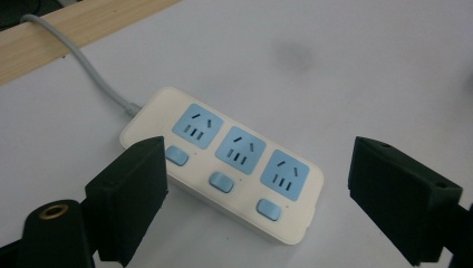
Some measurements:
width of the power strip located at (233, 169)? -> Approximately 2.8 inches
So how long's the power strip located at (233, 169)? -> Approximately 6.5 inches
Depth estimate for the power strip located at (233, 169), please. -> Approximately 7.7 inches
